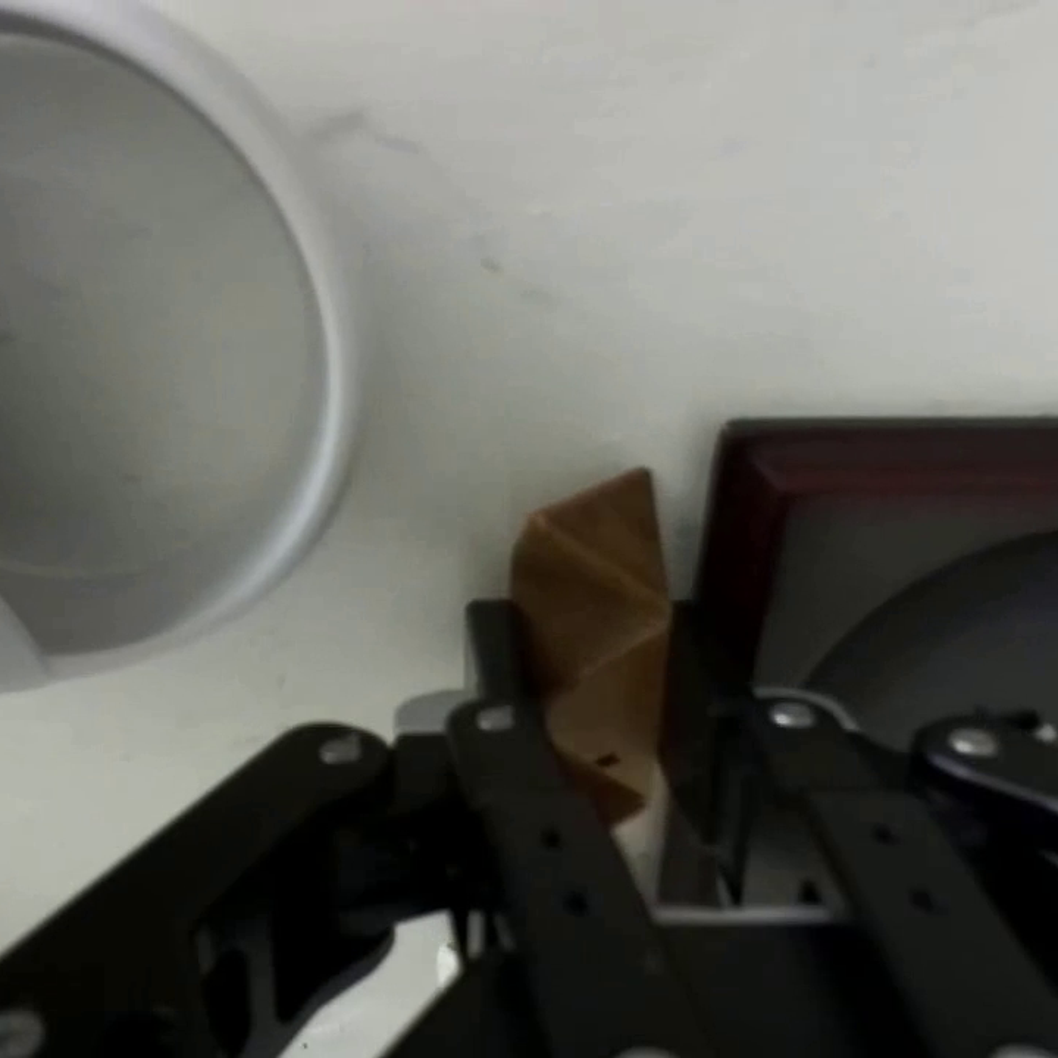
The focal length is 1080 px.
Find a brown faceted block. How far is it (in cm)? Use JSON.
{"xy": [585, 556], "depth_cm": 15.3}
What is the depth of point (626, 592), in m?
0.15
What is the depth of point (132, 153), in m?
0.14
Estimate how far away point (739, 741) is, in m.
0.13
